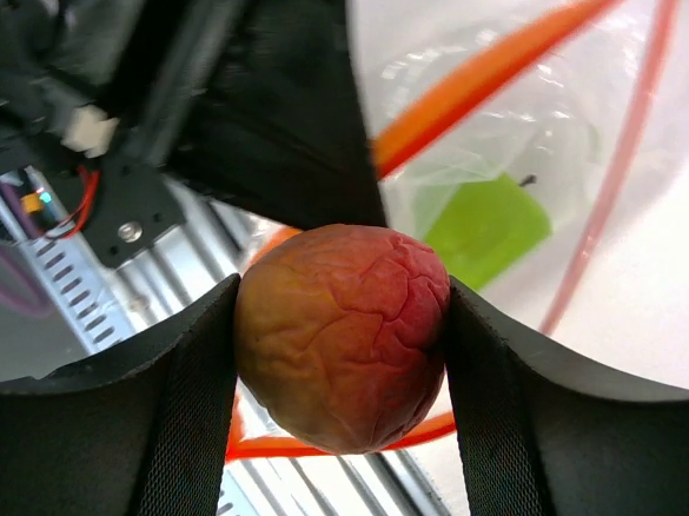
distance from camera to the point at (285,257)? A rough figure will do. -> around 13cm
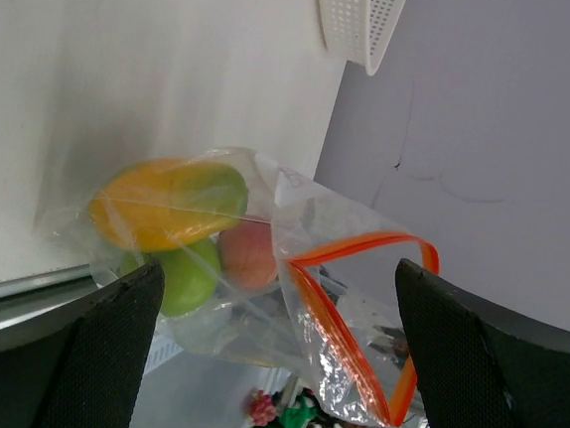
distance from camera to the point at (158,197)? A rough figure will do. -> around 24cm
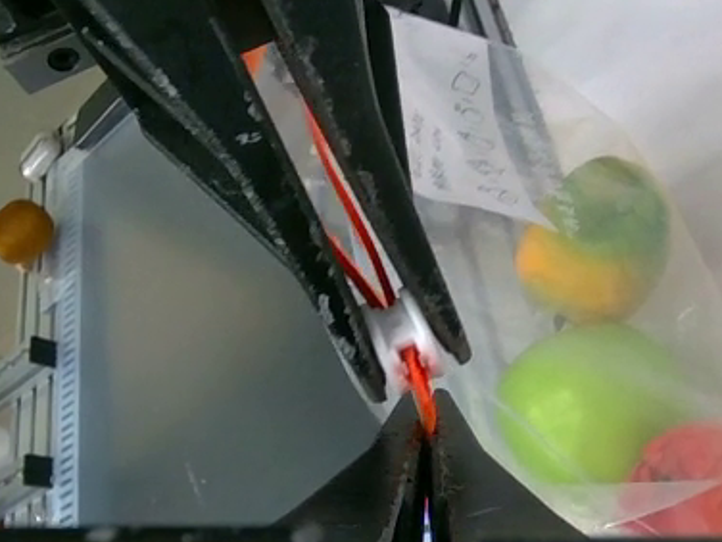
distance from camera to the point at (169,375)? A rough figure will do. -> around 63cm
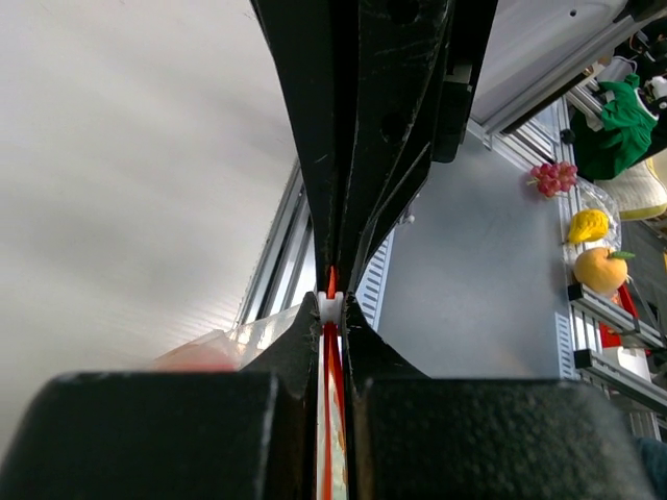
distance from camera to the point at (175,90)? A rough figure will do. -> around 45cm
